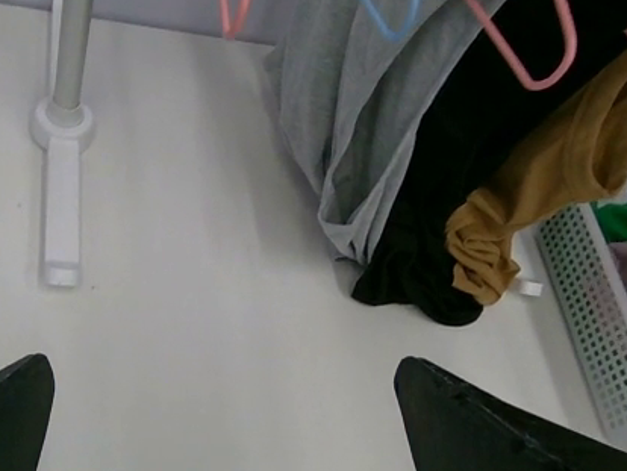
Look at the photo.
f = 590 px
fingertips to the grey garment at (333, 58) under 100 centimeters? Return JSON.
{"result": true}
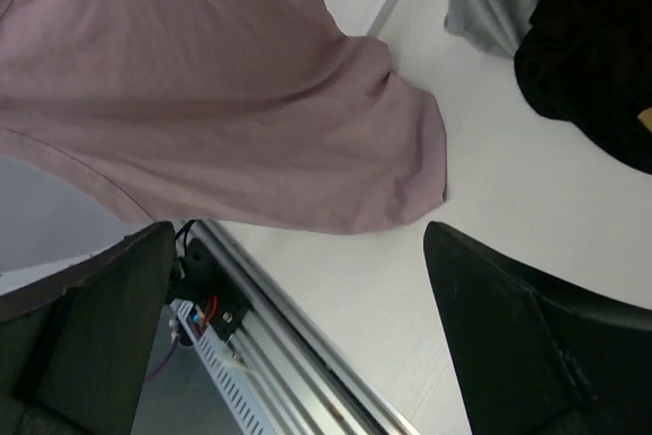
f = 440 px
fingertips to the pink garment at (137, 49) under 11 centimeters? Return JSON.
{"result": false}
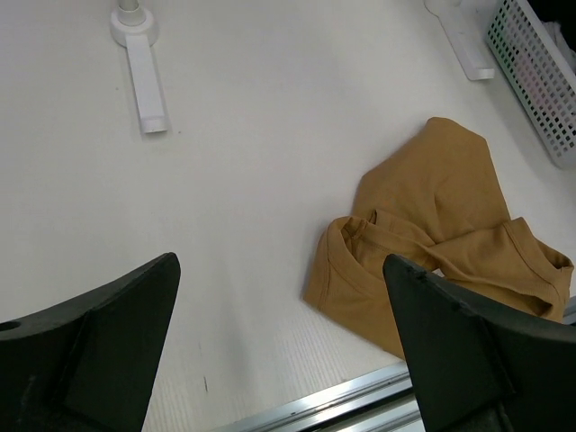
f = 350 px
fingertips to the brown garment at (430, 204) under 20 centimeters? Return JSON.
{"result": false}
